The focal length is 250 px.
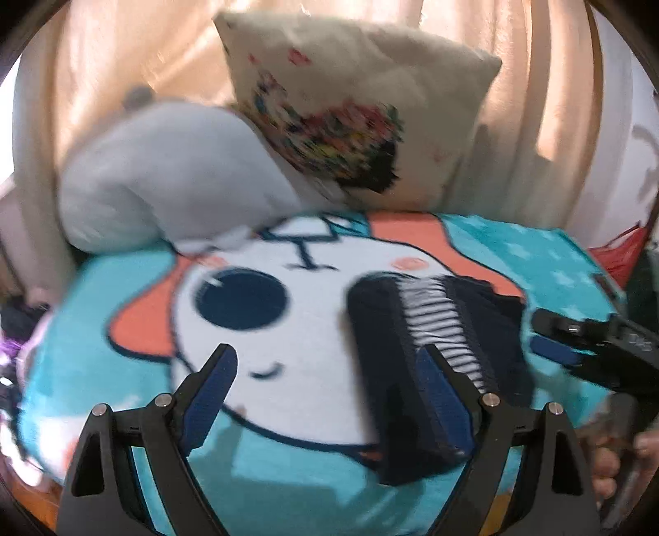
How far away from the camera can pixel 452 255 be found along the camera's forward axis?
33.0 centimetres

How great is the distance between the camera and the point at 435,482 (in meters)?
0.12

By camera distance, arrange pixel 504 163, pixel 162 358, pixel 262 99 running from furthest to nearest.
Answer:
pixel 504 163, pixel 262 99, pixel 162 358

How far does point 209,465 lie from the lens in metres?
0.12

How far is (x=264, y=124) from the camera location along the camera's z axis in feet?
0.92

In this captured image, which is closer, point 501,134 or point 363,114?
point 363,114

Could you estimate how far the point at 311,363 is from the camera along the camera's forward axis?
0.20 meters

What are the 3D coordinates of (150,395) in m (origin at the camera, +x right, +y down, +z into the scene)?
(-0.144, 0.096, 0.153)

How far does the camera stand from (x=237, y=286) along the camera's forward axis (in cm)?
25.8

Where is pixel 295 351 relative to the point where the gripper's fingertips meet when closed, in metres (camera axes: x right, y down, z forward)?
(-0.026, 0.028, 0.074)

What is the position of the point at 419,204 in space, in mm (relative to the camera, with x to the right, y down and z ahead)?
(156, -122, 396)

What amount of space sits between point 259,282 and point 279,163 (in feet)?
0.53

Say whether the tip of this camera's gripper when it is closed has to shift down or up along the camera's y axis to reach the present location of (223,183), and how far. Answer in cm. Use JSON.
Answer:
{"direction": "up", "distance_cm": 14.3}

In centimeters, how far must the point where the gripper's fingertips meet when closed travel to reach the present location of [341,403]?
7.4

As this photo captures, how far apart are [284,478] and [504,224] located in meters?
0.57

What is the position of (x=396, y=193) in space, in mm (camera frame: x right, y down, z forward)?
(106, -128, 365)

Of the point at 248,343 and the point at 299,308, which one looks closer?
the point at 248,343

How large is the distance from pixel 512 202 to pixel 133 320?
713mm

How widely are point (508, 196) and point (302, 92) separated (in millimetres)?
481

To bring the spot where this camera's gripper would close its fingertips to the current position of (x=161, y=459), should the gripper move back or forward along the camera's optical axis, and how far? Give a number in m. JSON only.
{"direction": "back", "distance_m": 0.088}

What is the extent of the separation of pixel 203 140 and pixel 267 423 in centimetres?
29.0

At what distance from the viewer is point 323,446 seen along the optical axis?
0.482ft

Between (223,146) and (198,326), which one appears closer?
(198,326)

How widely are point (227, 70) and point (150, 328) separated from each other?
373mm

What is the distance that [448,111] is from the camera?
24.8 cm

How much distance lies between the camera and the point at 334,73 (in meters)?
0.21

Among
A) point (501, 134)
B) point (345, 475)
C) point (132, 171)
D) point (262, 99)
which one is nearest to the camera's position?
point (345, 475)
